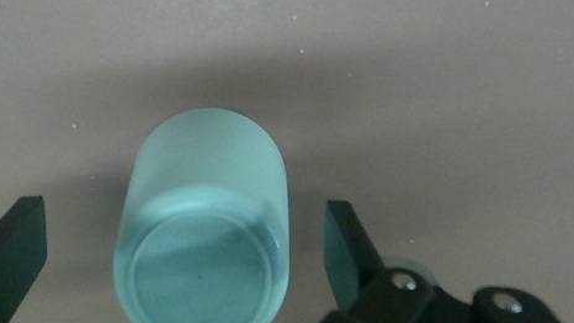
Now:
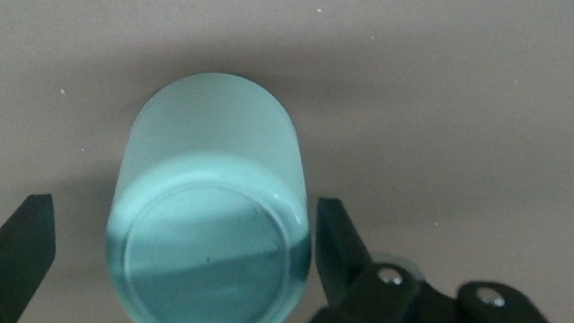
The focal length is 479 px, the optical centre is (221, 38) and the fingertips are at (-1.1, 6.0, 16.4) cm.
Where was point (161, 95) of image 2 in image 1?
[164, 127]
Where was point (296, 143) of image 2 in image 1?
[282, 169]
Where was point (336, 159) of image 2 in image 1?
[329, 166]
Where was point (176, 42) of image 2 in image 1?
[176, 79]
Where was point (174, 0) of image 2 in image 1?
[172, 43]
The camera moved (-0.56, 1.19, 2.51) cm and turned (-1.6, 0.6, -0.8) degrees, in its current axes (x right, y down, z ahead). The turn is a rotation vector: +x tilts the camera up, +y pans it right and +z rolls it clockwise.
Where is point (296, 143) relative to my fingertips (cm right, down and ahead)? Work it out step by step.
Match in image 1: (282, 169)
Lens distortion: small
With the camera's turn undone = (282, 169) rotated by (1.6, -0.6, 0.8) degrees = (275, 155)
Shift in x = 275 - 296 = -21 px
Pixels from centre = 275 - 221 = 54 px
Depth = (focal length * move right - pixels from centre * move ahead) / shift = (479 * (-0.56) - 54 * 2.51) / (-21) = (-268.24 - 135.54) / (-21) = -403.78 / (-21) = 19.2 cm
Right of the camera = (x - centre x) * depth / focal length = (296 - 221) * 19.2 / 479 = 3.0 cm
Down from the camera = (y - centre y) * depth / focal length = (143 - 38) * 19.2 / 479 = 4.2 cm
From the fingertips = (right, down, depth) - fingertips = (3.0, 4.2, 19.2) - (-1.1, 6.0, 16.4) = (4.1, -1.8, 2.8) cm
Between the fingers? no
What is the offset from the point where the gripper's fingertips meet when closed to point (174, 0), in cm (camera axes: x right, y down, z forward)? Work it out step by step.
Match in image 1: (172, 43)
Lens distortion: small
With the camera's turn undone = (172, 43) rotated by (1.6, -0.6, 0.8) degrees = (167, 29)
Shift in y = 29 - 0 = 29 px
Pixels from centre = 29 - 38 = -9 px
Depth = (focal length * move down - pixels from centre * move ahead) / shift = (479 * 1.19 - (-9) * 2.51) / 29 = (570.01 - (-22.59)) / 29 = 592.6 / 29 = 20.4 cm
Right of the camera = (x - centre x) * depth / focal length = (174 - 221) * 20.4 / 479 = -2.0 cm
Down from the camera = (y - centre y) * depth / focal length = (0 - 38) * 20.4 / 479 = -1.6 cm
From the fingertips = (right, down, depth) - fingertips = (-2.0, -1.6, 20.4) - (-1.1, 6.0, 16.4) = (-0.9, -7.6, 4.0) cm
Between the fingers? no
